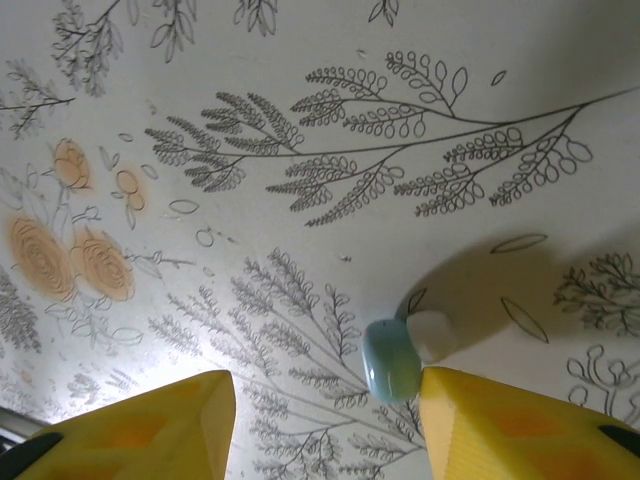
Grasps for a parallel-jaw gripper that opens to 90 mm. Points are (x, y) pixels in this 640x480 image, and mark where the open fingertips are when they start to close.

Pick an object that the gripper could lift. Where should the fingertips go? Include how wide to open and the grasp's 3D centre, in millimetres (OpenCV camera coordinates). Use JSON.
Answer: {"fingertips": [[348, 276], [440, 424]], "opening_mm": 48, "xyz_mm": [19, 29, 101]}

